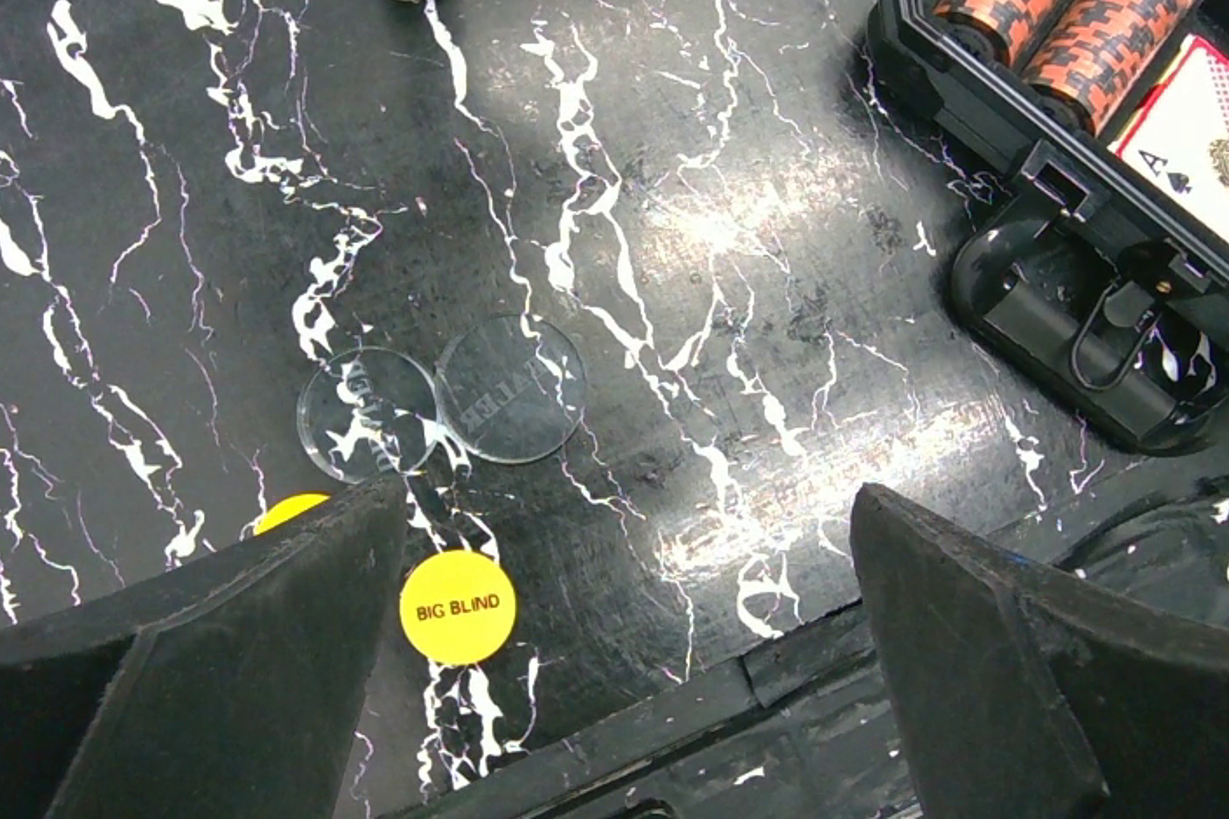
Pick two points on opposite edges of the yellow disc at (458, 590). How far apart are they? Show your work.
True span ≈ 4.9 cm
Edges: (458, 549), (458, 666)
Span in pixels = 666 - 549 = 117 px
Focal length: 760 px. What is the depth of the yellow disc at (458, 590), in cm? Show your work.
Distance = focal length * true span / span in pixels = 760 * 4.9 / 117 = 31.8 cm
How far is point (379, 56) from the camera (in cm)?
31.8
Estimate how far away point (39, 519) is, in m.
0.31
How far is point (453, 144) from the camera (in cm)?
31.9
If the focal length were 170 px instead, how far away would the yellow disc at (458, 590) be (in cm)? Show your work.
Distance = focal length * true span / span in pixels = 170 * 4.9 / 117 = 7.1 cm
